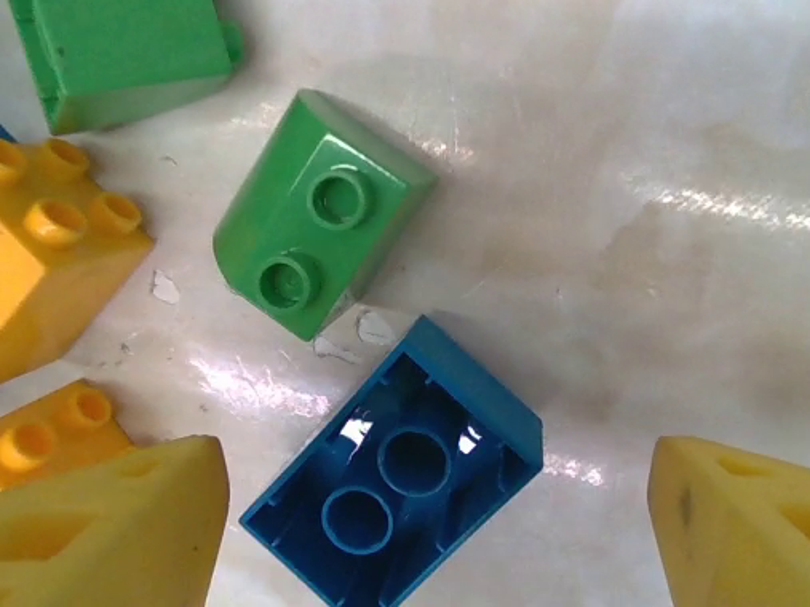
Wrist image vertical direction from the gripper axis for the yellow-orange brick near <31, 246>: up
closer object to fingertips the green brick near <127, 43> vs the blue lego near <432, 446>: the blue lego
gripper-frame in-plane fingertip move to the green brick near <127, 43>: 53 millimetres left; 55 millimetres up
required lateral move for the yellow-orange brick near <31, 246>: left
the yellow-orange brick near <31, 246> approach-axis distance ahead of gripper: 26 millimetres
